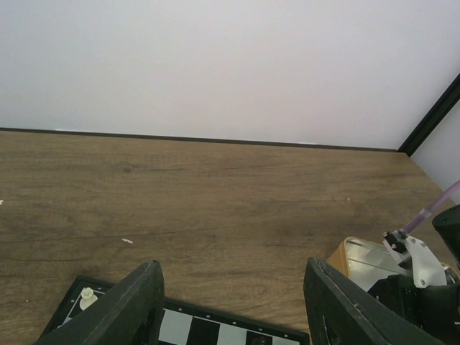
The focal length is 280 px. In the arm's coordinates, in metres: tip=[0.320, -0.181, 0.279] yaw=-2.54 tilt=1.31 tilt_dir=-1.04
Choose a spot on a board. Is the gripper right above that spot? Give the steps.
Board: at (189, 323)
Going straight down, the gripper lands: below the picture
Gap right in the picture ≈ 0.012 m
Gap up in the picture ≈ 0.081 m
Picture right, in the arm's axes = (cos(yaw), sin(yaw)) = (cos(-2.54), sin(-2.54)) = (-0.824, -0.566)
Picture up, in the arm's axes = (-sin(yaw), cos(yaw)) = (0.566, -0.824)
Move = gap right × picture right + gap up × picture up = 0.012 × (-0.824, -0.566) + 0.081 × (0.566, -0.824) = (0.036, -0.074) m
New position = tip + move = (0.320, -0.181) + (0.036, -0.074) = (0.356, -0.255) m
Distance to move = √(0.036² + (-0.074)²) = 0.082 m
Lined up (within 0.02 m)? 0.082 ≥ 0.02, so no
